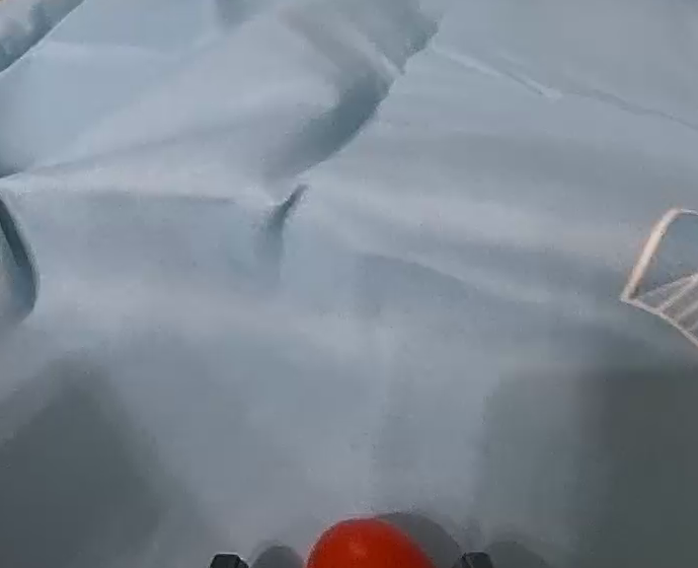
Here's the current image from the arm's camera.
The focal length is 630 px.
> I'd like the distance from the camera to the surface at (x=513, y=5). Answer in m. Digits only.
0.276
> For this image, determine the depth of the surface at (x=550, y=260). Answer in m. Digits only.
0.139
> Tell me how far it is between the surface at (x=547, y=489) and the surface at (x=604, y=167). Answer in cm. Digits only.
10.2
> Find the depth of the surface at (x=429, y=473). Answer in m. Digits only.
0.131
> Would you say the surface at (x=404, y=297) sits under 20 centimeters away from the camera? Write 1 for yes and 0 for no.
1
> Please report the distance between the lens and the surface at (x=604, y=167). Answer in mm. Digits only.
176
